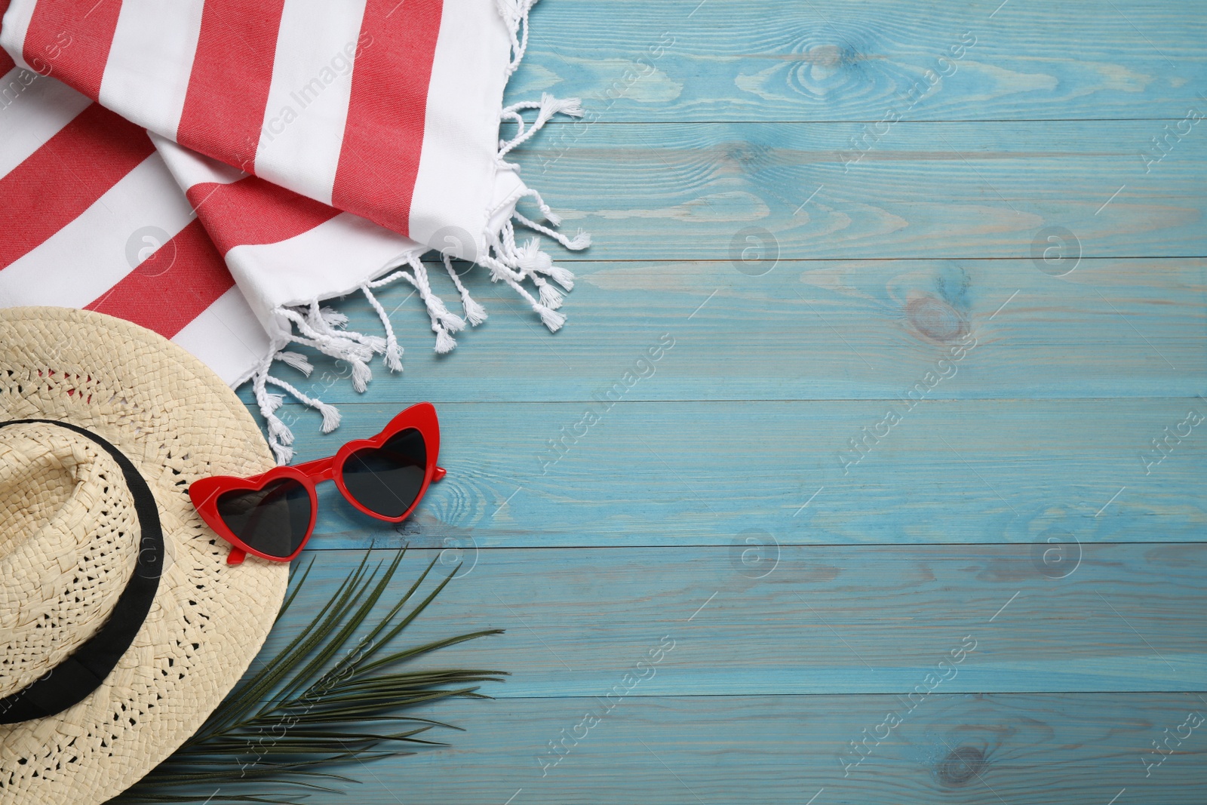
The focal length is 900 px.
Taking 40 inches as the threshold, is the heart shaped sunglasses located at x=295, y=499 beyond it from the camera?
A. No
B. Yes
A.
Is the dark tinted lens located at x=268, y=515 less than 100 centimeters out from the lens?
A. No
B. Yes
B.
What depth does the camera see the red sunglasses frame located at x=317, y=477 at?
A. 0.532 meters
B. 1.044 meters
A.
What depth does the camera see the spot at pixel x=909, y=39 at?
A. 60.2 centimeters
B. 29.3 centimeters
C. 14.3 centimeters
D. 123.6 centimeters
A.
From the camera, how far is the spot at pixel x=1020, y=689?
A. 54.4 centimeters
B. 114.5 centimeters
A.
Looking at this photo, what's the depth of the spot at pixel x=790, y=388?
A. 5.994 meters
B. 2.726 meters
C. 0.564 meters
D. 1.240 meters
C.
